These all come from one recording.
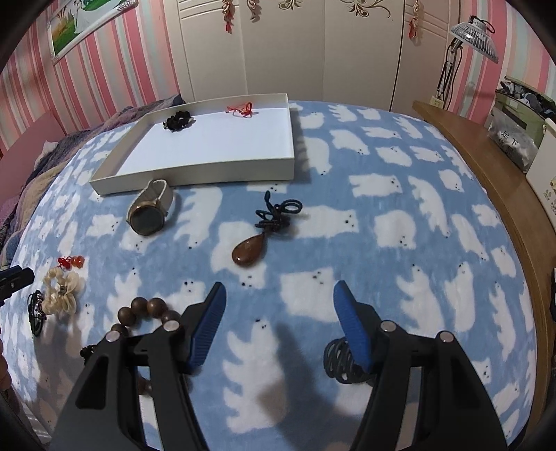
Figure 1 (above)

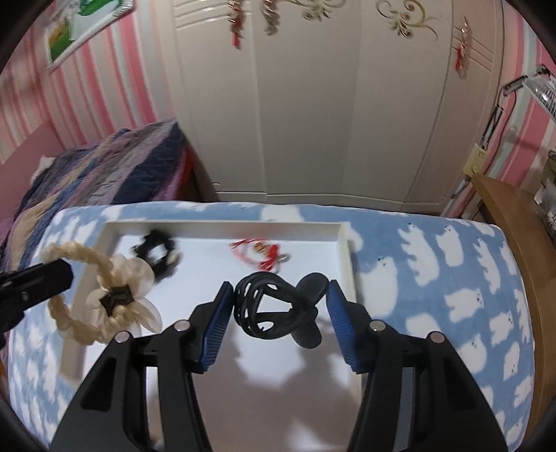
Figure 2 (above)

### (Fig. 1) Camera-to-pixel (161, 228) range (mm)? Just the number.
219

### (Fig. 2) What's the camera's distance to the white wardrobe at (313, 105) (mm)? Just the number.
751

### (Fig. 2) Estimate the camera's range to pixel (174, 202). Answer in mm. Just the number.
302

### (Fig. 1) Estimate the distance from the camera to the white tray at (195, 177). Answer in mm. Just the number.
246

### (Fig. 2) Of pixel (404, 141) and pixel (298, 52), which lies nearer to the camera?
pixel (298, 52)

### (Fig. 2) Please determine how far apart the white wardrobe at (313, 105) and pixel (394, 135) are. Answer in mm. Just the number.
387

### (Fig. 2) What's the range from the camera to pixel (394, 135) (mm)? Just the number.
789

